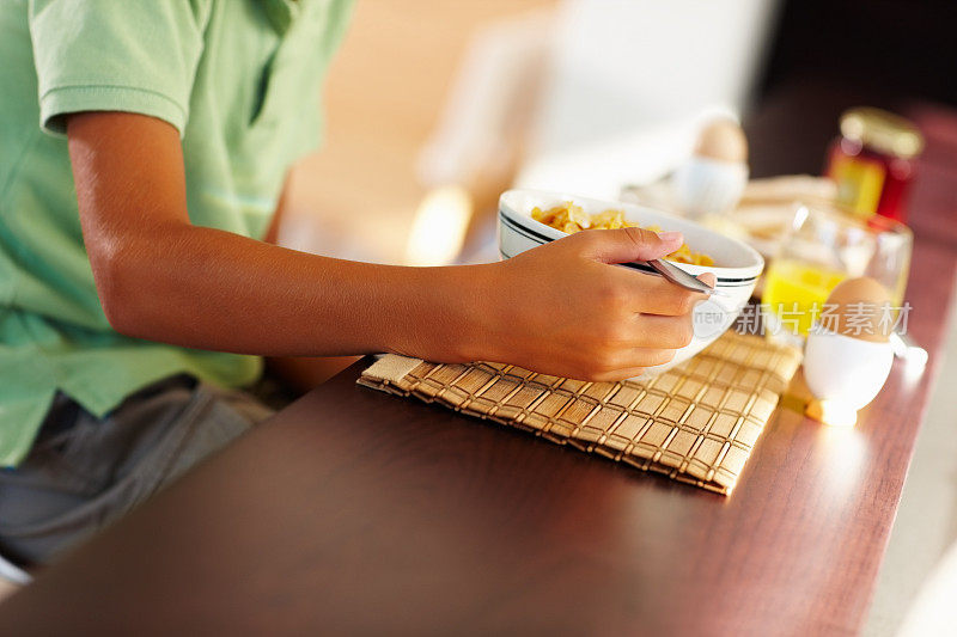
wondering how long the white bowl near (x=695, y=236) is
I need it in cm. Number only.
15.7
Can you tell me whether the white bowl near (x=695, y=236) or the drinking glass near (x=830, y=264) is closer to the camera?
white bowl
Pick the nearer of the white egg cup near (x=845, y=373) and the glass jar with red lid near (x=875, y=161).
white egg cup
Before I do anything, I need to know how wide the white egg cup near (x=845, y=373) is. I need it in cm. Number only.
5.0
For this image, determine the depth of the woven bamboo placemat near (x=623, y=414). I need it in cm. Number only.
77.0
